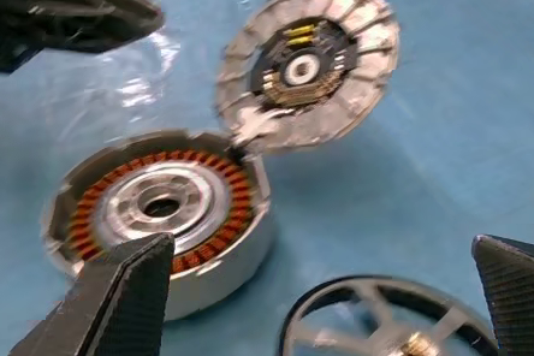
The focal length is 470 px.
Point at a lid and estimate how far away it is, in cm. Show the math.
Position in the image: (309, 63)
Opposite edges: (216, 97), (397, 37)
Size in the image = sqrt((397 - 216)^2 + (97 - 37)^2) = 191 px
Actual size: about 9.2 cm
Depth = focal length * actual size / size in the image = 470 * 9.2 / 191 = 22.6 cm
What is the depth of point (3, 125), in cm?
31.5
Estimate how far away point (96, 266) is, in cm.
7.9
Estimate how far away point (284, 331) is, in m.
0.155
